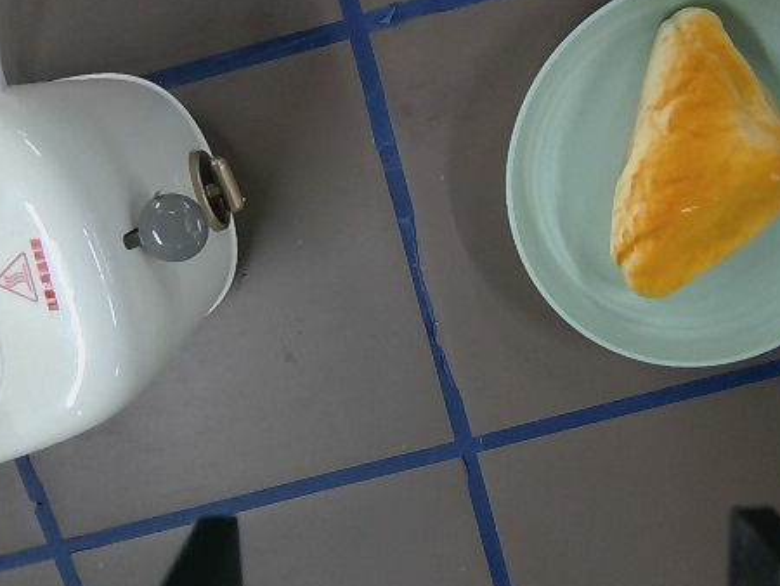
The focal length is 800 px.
- Please give the horizontal and the vertical move that line up the jaws with the small grey knob near column 170, row 229. Give it in centimeters.
- 10.0 centimetres left / 5.0 centimetres up.
- How much more must the gripper move forward for its fingers to be level with the small grey knob near column 170, row 229? Give it in centimeters.
- 12.7 centimetres.
